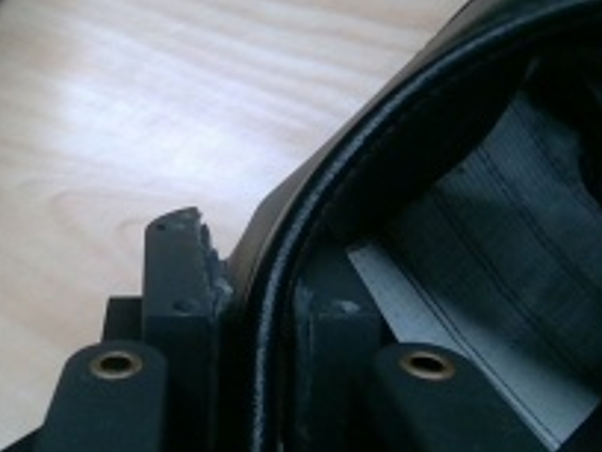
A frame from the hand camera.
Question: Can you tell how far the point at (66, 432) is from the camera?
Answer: Roughly 2.3 inches from the viewpoint.

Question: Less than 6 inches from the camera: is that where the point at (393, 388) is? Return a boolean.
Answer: true

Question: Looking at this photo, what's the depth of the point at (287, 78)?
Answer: 9.0 inches or so.

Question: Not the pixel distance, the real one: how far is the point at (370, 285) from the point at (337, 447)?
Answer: 4.7 inches

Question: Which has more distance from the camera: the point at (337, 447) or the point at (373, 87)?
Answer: The point at (373, 87), it's more distant.

